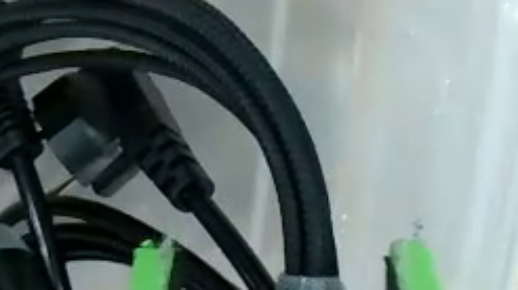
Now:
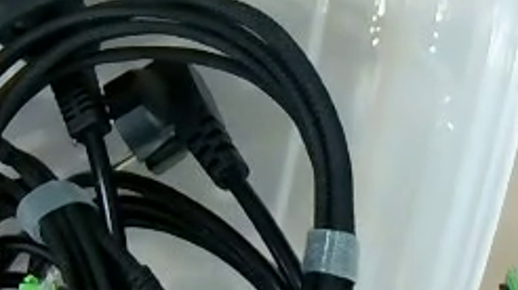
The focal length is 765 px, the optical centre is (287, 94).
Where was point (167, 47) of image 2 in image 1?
[92, 50]
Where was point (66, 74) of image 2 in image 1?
out of view
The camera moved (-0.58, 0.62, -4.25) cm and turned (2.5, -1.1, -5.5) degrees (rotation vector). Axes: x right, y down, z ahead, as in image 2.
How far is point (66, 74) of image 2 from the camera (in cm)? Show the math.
Match in image 1: out of view, so can't triangulate
Depth by eye ≈ 22.1 cm
